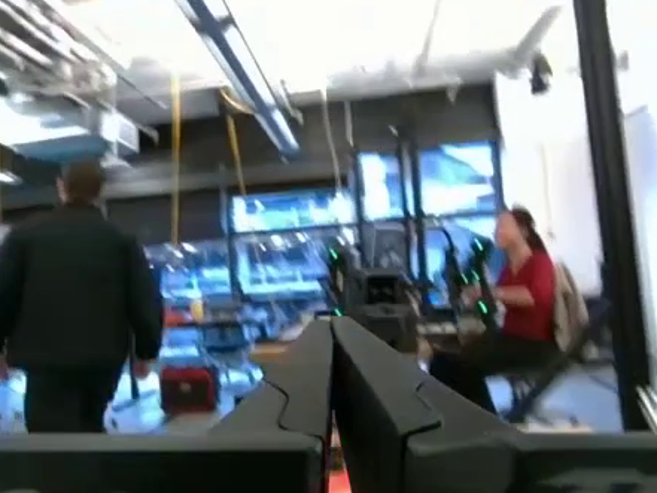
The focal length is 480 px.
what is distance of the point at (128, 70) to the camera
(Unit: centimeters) 388.8 cm
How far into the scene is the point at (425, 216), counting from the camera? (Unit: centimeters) 474.7 cm
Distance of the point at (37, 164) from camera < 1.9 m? Nope
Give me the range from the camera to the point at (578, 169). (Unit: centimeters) 409.3 cm
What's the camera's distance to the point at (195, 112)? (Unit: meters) 4.892 m
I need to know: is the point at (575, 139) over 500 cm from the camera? Nope
